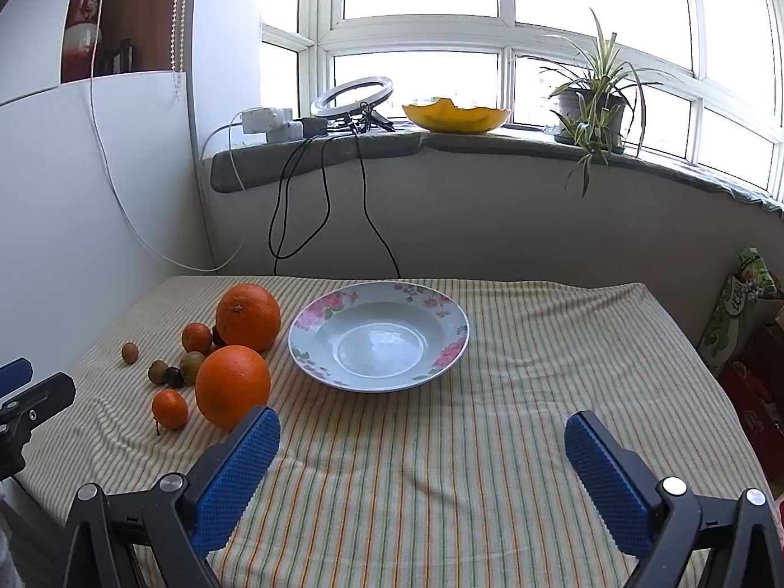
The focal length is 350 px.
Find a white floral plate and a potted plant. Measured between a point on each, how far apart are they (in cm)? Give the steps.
White floral plate: pixel (381, 334), depth ≈ 36.9 cm
Potted plant: pixel (592, 99), depth ≈ 42.0 cm
Gap across the image ≈ 48.1 cm
Depth gap = 42.0 − 36.9 = 5.1 cm
Total distance = √(gap across the image² + depth gap²) = √(48.1² + 5.1²) = 48.4 cm
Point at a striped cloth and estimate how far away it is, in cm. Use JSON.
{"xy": [424, 521], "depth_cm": 19.7}
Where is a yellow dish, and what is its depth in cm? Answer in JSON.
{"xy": [443, 117], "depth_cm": 49.6}
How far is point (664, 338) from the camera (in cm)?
34.0
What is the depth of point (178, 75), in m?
0.42
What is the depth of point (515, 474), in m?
0.23
